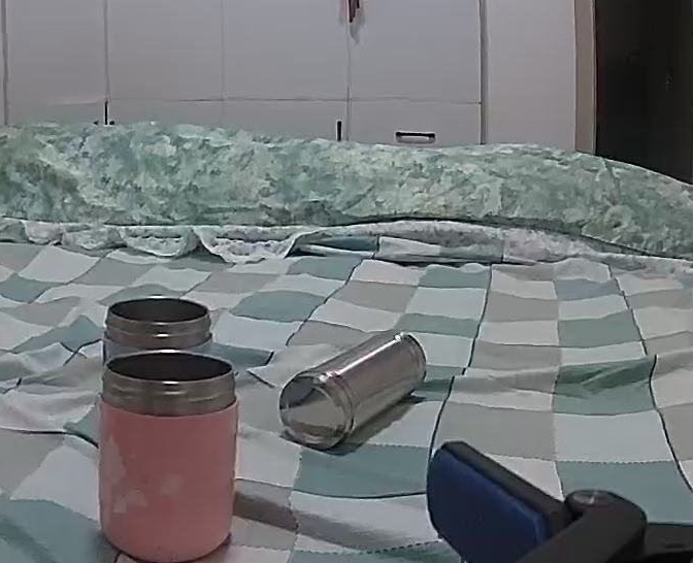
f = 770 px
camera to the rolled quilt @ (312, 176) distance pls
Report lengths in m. Around 1.334 m
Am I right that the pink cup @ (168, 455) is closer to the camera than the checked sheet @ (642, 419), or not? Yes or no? Yes
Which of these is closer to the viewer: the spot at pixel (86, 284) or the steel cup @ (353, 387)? The steel cup @ (353, 387)
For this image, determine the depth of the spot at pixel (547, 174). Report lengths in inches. Around 50.8 in
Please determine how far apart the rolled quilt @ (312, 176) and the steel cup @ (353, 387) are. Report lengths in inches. Around 30.5 in
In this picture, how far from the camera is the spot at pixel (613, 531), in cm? Around 8.7 cm
